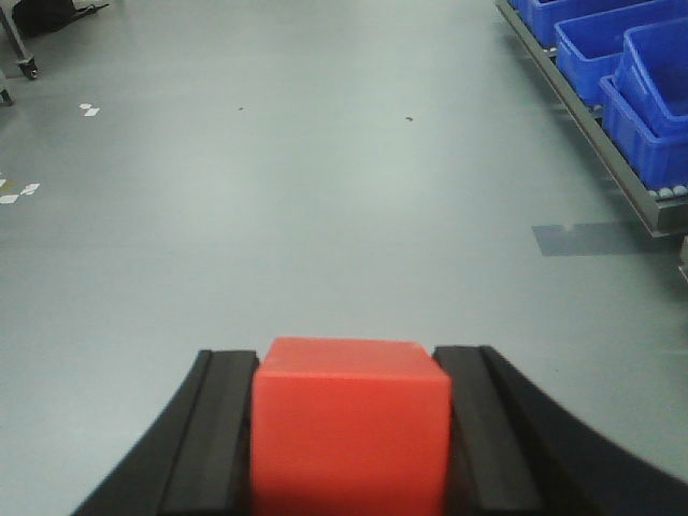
Prompt: is the spot at column 563, row 296 nearer to camera compared to the red block at pixel column 349, row 431
Yes or no?
Response: no

Prompt: Determine whether the spot at column 409, row 309 is positioned at a distance of less than 0.63m from the camera. Yes or no?
Response: no

Prompt: Of the two, the spot at column 382, row 75 and the spot at column 611, row 37, which is closest to the camera?
Response: Looking at the spot at column 382, row 75 and the spot at column 611, row 37, what sits nearer the lens is the spot at column 611, row 37.

